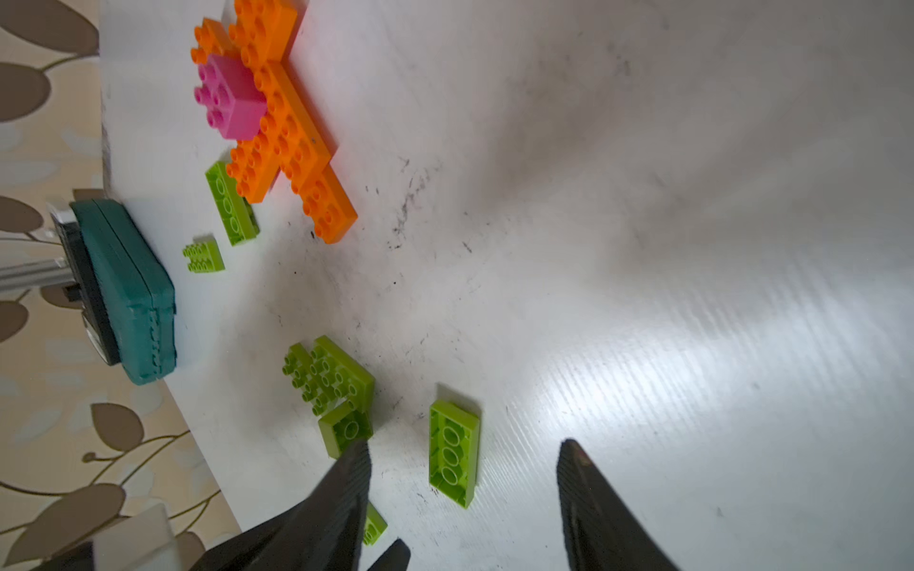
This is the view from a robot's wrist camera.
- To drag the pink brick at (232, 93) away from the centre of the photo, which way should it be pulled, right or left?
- left
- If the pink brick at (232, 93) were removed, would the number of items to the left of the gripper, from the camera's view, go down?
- yes
